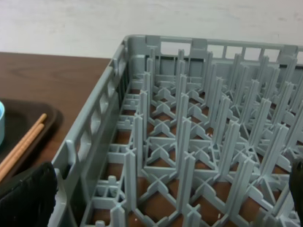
(1) Lateral offset direction of the chopsticks at pixel (13, 158) relative to the TCP: left or right? Answer in a sentence.
Solution: I'm going with left.
(2) What is the projected distance from the fingertips to the chopsticks at pixel (13, 158) along the approach direction? A rough figure will do. Tell me briefly.
Solution: 17 cm in the pointing direction.
